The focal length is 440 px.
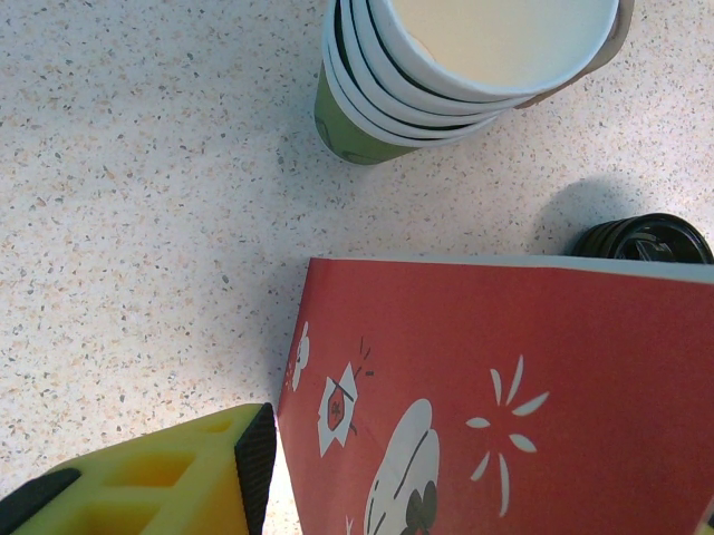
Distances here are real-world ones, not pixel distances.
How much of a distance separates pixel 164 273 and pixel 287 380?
102 mm

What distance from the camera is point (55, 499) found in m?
0.057

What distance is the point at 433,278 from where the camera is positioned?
0.103 meters

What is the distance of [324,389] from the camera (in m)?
0.181

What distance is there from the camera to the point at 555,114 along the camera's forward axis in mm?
339

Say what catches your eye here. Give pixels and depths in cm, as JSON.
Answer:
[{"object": "red wall", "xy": [502, 390], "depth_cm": 7.2}]

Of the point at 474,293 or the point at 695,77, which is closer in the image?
the point at 474,293

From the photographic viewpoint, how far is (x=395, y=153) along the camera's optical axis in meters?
0.236

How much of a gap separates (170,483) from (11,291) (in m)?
0.245

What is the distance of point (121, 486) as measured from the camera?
0.199 ft

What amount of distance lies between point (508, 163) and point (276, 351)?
220 millimetres

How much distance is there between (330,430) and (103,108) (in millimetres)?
233

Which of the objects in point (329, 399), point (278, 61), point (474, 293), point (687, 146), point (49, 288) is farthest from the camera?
point (687, 146)

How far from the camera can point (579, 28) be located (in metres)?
0.147

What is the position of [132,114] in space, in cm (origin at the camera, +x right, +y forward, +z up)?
(-13.7, 26.3, 9.3)

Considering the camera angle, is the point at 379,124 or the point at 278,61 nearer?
the point at 379,124

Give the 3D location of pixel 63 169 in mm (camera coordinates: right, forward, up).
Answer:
(-174, 254, 57)

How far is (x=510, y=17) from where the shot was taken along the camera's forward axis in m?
0.139
